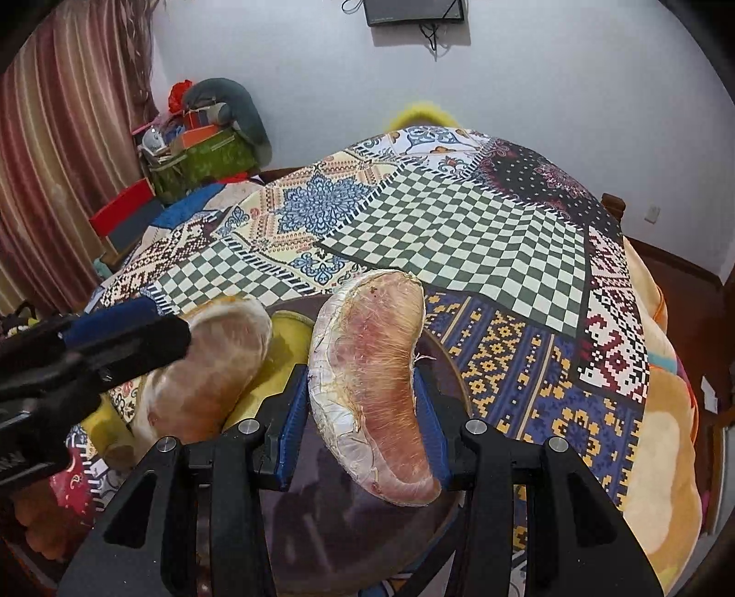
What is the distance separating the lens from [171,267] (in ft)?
1.01

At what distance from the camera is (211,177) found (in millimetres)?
1011

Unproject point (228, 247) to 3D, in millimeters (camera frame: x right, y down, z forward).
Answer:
(-153, -68, 305)

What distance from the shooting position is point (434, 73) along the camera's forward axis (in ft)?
2.86

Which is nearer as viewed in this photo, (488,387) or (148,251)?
(488,387)

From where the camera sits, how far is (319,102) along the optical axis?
1.14 metres

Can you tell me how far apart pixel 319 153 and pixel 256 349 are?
1506 millimetres

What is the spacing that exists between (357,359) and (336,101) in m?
1.43

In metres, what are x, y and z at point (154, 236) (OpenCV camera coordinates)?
(-0.681, -0.227, 0.749)

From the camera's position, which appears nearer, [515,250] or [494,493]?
[494,493]

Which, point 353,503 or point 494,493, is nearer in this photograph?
point 494,493

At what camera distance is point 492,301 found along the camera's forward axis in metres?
0.20

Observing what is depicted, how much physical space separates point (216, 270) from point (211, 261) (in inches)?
0.70

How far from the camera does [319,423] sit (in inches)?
3.88

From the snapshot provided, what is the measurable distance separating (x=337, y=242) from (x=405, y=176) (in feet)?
0.49

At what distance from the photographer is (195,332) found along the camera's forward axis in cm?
11.4

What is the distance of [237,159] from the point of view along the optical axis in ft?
4.45

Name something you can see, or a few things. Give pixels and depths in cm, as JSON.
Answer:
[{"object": "plate", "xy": [368, 528], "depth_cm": 10.5}]
